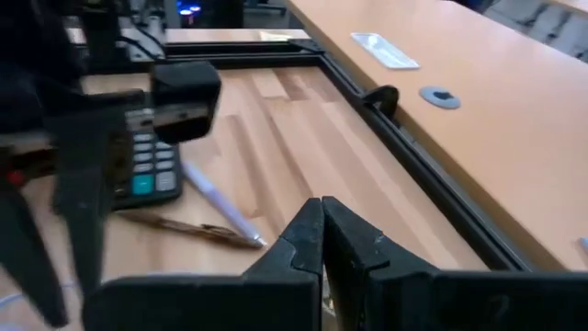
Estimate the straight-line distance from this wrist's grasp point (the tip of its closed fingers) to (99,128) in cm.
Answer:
10.2

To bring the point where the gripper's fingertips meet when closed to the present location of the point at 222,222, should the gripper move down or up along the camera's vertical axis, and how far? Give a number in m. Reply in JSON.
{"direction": "down", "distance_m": 0.038}

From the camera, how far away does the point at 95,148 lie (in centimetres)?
12.7

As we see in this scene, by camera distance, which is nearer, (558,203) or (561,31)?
(558,203)

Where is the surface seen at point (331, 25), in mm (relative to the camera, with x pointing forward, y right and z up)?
(762, 96, 359)

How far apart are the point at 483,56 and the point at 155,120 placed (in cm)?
85.5

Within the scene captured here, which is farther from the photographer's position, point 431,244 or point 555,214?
point 555,214

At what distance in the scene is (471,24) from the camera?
963mm

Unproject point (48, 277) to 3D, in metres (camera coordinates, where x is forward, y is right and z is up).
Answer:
(0.110, -0.091, -0.041)

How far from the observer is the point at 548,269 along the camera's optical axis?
315 millimetres

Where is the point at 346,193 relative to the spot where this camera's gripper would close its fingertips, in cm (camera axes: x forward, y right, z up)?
(24.3, 5.2, -1.4)

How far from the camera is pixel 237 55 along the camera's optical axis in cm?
54.1

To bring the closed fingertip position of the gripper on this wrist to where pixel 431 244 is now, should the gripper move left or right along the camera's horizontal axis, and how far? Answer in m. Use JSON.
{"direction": "right", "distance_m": 0.135}

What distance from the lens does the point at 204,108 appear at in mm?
174

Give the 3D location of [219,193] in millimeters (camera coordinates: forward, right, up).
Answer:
(316, -79, -29)

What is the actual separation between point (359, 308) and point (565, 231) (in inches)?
16.49

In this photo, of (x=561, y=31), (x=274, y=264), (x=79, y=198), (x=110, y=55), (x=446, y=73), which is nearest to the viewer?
(x=274, y=264)

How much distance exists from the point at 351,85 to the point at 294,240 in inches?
18.93

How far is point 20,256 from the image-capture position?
0.11 metres

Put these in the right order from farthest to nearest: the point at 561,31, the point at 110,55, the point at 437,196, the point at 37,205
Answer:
the point at 561,31 → the point at 110,55 → the point at 437,196 → the point at 37,205

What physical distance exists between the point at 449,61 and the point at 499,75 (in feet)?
0.37

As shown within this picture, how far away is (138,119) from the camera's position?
15.3 centimetres

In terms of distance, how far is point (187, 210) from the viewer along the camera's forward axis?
0.30 metres

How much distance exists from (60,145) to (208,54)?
0.46m

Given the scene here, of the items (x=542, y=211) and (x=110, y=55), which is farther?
(x=110, y=55)

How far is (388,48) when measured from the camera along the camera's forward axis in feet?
2.28

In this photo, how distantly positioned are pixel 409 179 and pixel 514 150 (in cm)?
21.1
